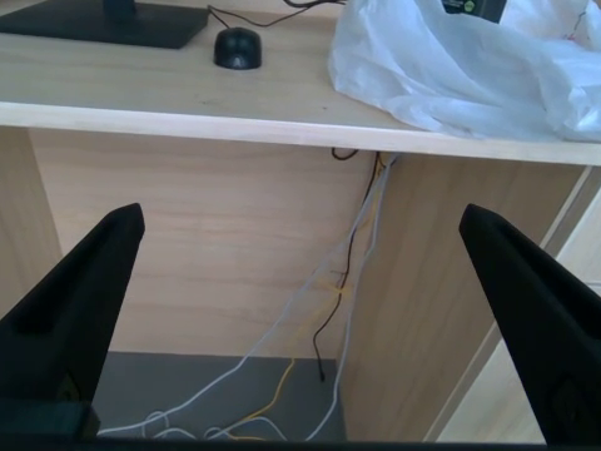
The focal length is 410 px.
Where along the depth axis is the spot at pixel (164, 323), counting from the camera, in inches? 44.2 inches
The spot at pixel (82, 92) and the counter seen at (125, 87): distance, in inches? 1.4 inches
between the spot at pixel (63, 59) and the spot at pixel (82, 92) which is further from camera the spot at pixel (63, 59)
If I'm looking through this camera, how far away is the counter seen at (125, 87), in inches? 13.7 inches
